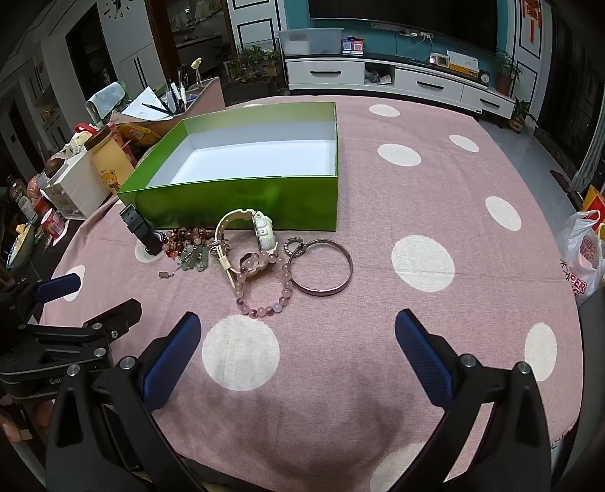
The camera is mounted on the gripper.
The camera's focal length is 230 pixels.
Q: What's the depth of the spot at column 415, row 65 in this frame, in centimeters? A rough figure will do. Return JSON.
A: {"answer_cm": 119}
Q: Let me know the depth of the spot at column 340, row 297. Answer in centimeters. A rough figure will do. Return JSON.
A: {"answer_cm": 21}
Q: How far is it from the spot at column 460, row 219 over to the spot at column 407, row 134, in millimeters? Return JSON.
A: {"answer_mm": 219}
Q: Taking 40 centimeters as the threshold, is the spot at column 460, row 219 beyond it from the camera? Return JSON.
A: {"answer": false}
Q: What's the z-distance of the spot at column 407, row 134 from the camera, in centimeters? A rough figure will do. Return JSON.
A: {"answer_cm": 37}
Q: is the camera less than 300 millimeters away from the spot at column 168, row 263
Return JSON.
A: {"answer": true}
